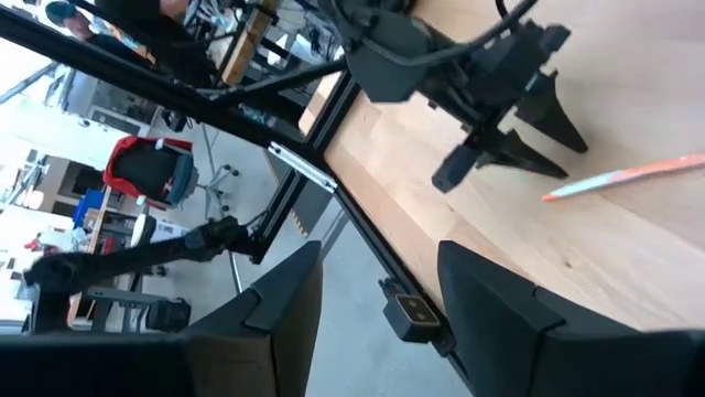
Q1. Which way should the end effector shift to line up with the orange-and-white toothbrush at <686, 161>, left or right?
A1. Right, that's it.

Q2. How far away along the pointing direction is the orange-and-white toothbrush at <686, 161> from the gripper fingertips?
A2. 0.168 metres from the fingertips.

